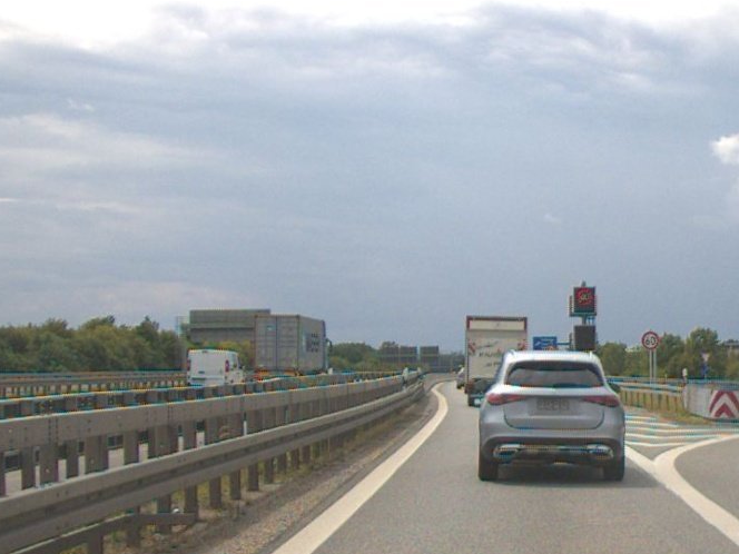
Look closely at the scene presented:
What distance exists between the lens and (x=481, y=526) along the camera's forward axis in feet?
54.1

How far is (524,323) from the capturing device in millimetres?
63514

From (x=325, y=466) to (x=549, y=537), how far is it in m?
11.7

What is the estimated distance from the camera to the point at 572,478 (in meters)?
23.1

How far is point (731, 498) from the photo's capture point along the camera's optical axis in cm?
1951

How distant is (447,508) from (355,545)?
3.71 metres

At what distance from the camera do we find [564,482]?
22284 mm

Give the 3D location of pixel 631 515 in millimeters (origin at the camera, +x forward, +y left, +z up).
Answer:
(17403, -2560, -2236)

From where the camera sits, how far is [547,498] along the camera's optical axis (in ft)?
64.0

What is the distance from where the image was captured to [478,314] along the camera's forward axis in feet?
209

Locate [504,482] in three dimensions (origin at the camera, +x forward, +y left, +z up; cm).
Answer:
(2243, -169, -245)

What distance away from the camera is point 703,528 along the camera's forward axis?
16.1 meters

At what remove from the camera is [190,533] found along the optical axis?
53.0 ft

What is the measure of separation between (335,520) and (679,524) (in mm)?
3294

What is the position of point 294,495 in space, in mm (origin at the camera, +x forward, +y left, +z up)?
(21258, 876, -2454)

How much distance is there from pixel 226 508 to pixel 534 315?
44453 millimetres
